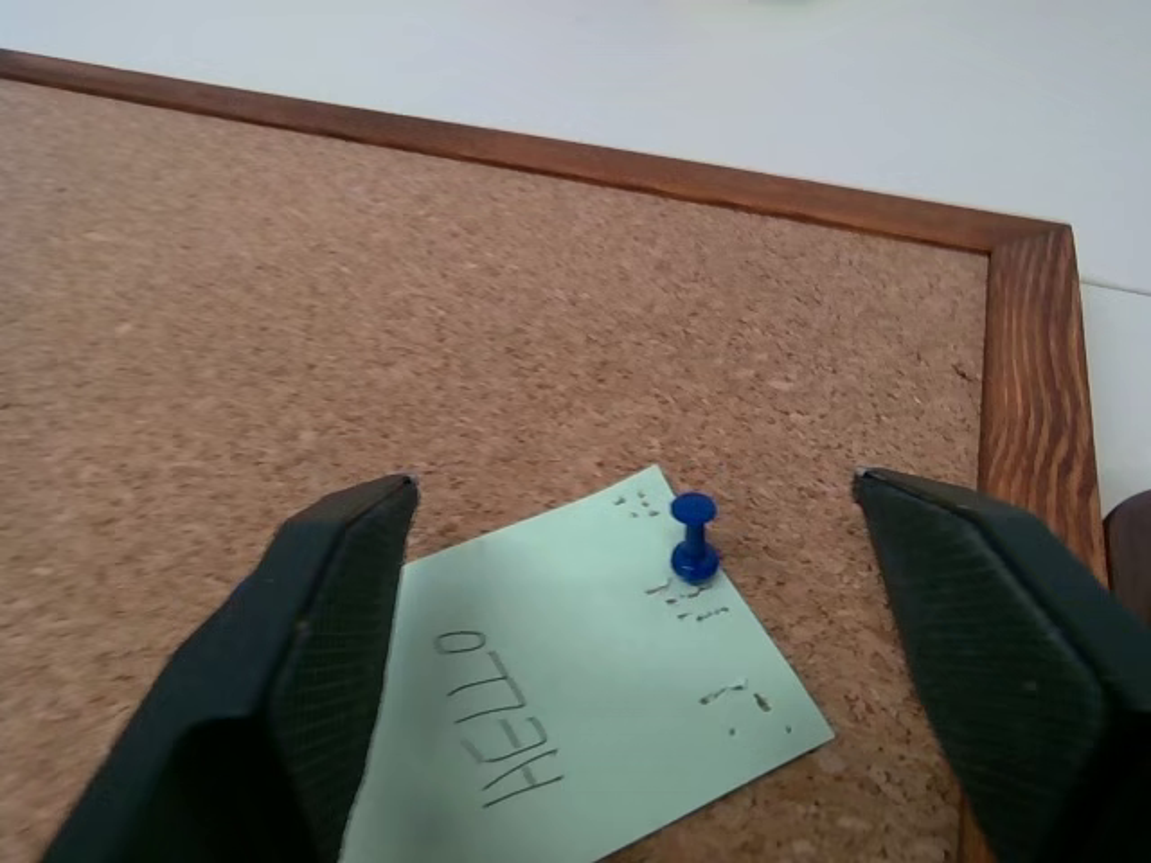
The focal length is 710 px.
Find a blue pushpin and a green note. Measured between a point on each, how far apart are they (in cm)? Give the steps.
Blue pushpin: pixel (693, 534), depth ~ 10.4 cm
Green note: pixel (576, 720), depth ~ 9.5 cm
Difference across the image ~ 2.9 cm
Depth difference = 10.4 - 9.5 = 0.9 cm
Total distance = sqrt(difference across the image**2 + depth difference**2) = sqrt(2.9**2 + 0.9**2) = 3.0 cm
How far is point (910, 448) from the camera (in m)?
0.126
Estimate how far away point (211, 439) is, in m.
0.132
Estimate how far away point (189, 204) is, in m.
0.193
